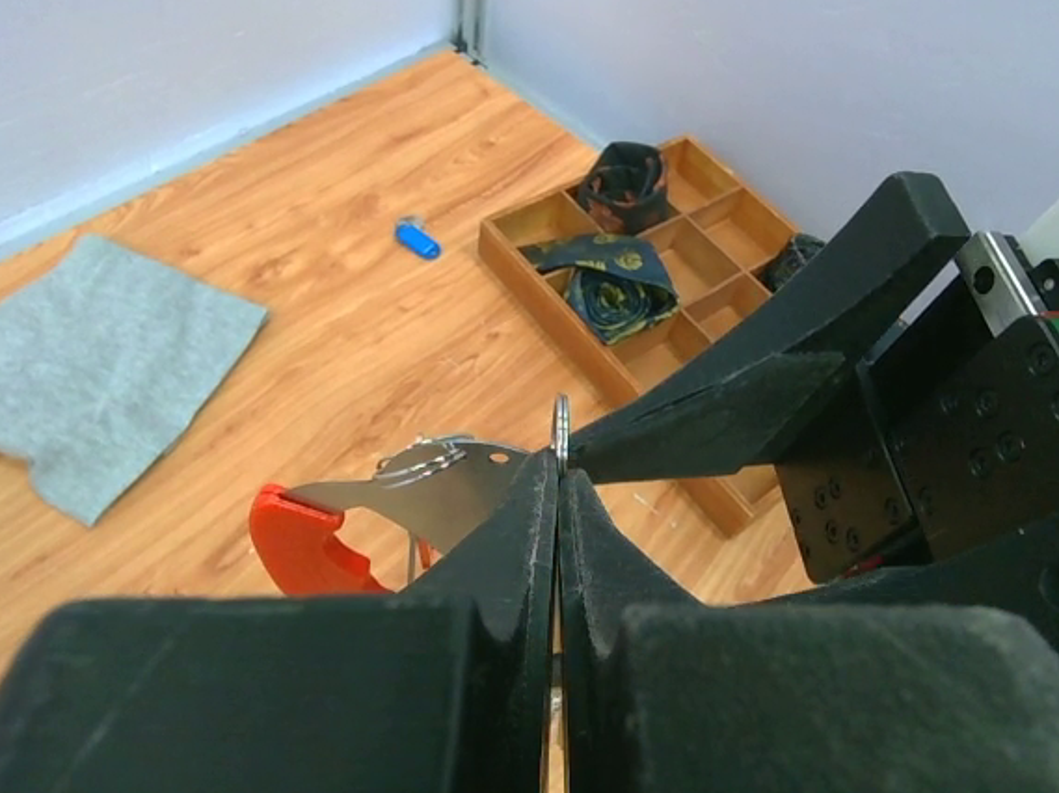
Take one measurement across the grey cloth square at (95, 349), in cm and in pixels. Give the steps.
Physical span: about 18.9 cm
Opposite edges: (14, 454), (162, 265)
Span in the image = sqrt((162 - 14)^2 + (454 - 265)^2) = 240 px
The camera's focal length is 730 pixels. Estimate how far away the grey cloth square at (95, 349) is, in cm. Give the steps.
Depth = focal length * physical span / span in the image = 730 * 18.9 / 240 = 57.5 cm
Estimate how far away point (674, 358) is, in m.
0.65
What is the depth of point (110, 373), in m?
0.54
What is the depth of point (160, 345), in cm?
56.6
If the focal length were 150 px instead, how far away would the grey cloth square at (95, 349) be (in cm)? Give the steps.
Depth = focal length * physical span / span in the image = 150 * 18.9 / 240 = 11.8 cm
